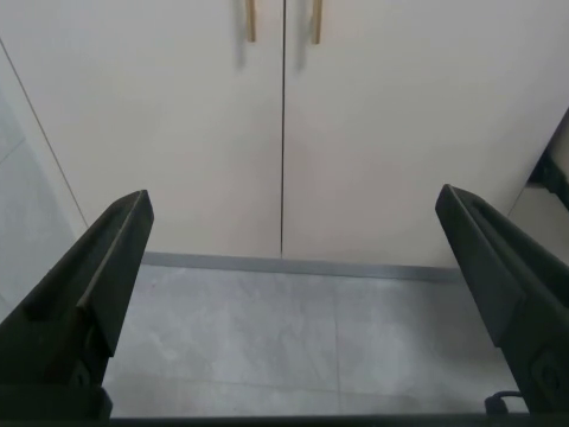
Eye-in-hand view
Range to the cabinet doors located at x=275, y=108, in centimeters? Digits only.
57.8

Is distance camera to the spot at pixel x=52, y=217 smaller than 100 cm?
Yes.

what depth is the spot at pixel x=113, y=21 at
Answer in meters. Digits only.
0.499

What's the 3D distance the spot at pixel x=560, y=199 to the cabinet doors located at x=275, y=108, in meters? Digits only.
0.467

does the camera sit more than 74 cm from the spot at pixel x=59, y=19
No.

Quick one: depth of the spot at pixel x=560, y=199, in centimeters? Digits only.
61.4

